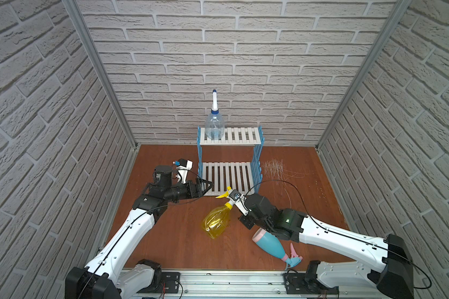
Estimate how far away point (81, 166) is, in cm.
78.4
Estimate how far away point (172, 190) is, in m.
0.649
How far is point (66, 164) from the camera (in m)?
0.707
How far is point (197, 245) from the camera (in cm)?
85.0
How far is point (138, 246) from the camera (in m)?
0.508
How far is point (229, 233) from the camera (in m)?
0.881
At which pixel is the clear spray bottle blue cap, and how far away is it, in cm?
(214, 125), 88.8 cm
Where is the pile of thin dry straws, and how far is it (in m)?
(275, 167), 1.123 m
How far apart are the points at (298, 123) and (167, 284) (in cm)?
104.8
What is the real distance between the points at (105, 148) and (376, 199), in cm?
124.7
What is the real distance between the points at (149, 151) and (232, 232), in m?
0.706
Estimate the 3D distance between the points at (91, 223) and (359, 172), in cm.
125.2
